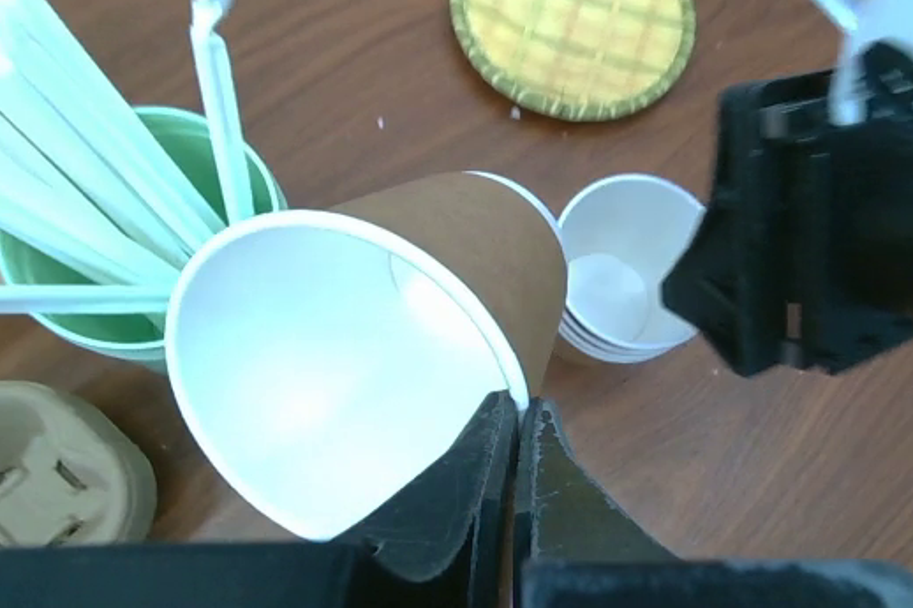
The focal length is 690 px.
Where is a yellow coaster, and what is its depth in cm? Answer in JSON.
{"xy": [573, 14], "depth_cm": 50.5}
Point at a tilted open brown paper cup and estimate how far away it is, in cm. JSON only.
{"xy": [363, 351], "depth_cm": 18.2}
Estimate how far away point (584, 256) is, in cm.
35.7
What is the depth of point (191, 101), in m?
0.450
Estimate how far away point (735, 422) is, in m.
0.457
